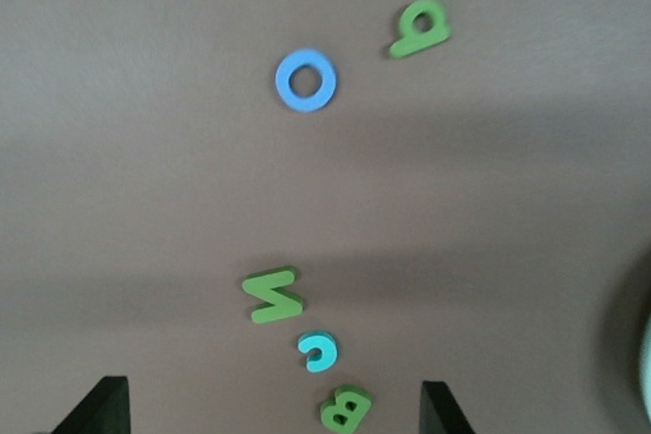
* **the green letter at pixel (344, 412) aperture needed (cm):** 2.5
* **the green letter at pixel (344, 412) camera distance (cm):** 32.5
